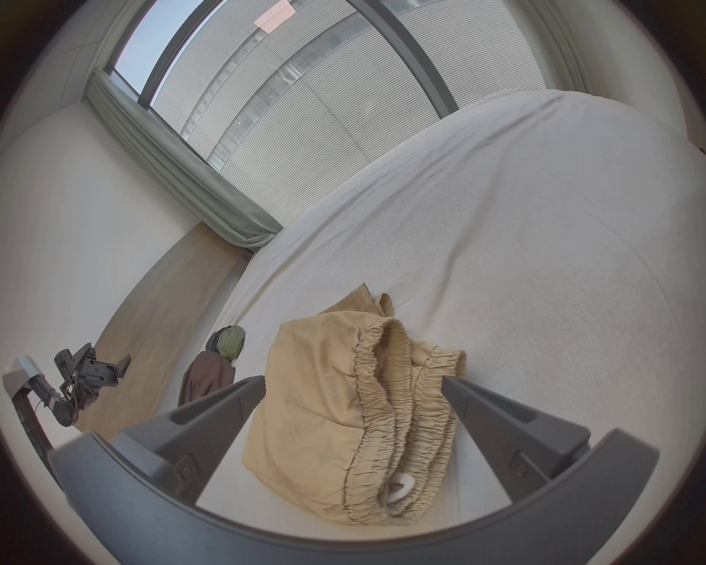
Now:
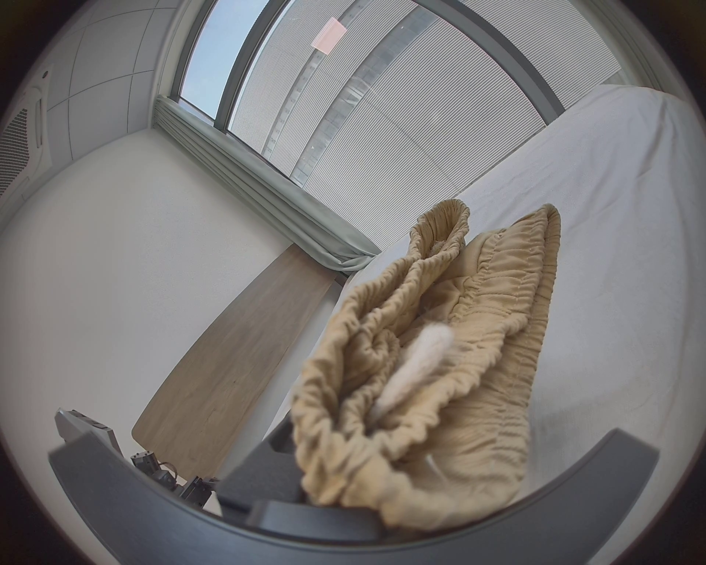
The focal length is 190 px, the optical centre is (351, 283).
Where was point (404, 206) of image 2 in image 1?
[304, 188]
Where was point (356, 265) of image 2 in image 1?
[260, 242]
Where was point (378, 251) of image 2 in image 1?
[280, 227]
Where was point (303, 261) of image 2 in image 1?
[210, 238]
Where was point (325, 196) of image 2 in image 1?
[234, 176]
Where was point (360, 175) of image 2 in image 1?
[266, 157]
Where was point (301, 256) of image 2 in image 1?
[209, 234]
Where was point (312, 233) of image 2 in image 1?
[218, 211]
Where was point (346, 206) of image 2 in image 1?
[252, 185]
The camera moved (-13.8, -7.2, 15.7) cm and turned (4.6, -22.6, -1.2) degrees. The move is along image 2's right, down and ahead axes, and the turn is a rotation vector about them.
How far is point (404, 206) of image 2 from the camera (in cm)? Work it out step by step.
Match in image 1: (304, 188)
Lens distortion: too large to triangulate
Depth by eye ≈ 107.9 cm
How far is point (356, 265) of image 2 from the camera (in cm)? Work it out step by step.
Match in image 1: (260, 242)
Lens distortion: too large to triangulate
Depth by eye ≈ 125.6 cm
